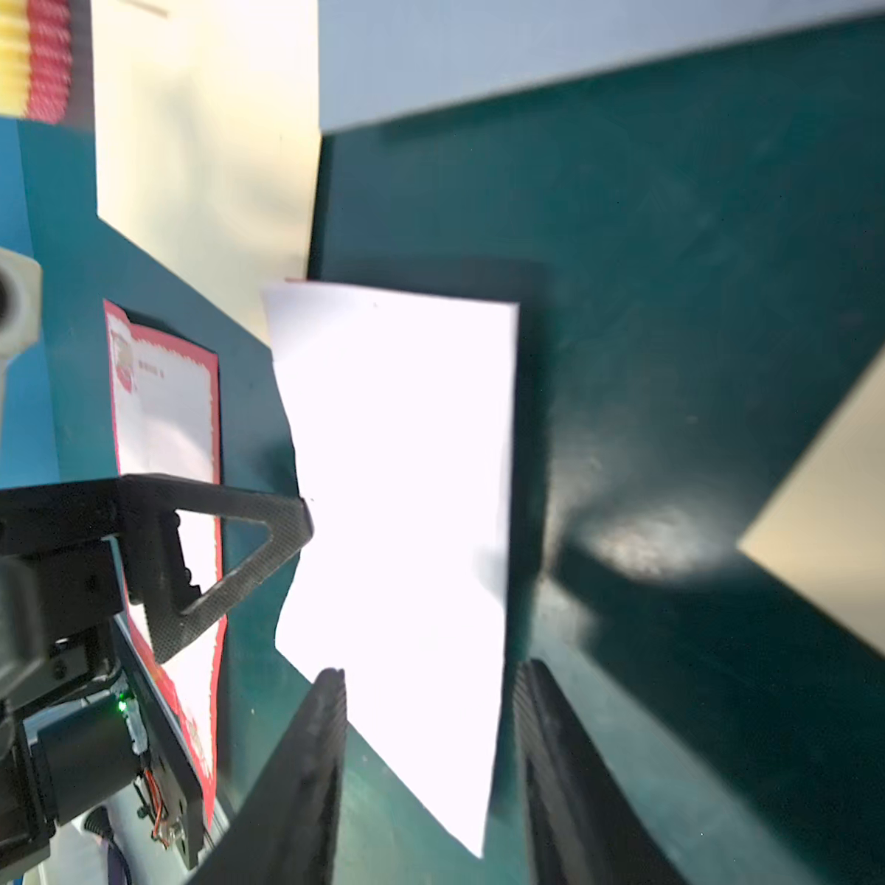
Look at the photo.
> wrist cam: the paper near (392, 366) above or below the jaws' center line, how far
A. up 4.2 cm
B. down 4.2 cm
A
> Which way, and how far, should the hand shift sideways to be centered on the paper near (392, 366)? [centimeters]
left 0.7 cm
> Project the fingertip-to-paper near (392, 366) vector onto the approach axis: how long is it?
A. 5.7 cm
B. 2.8 cm
A
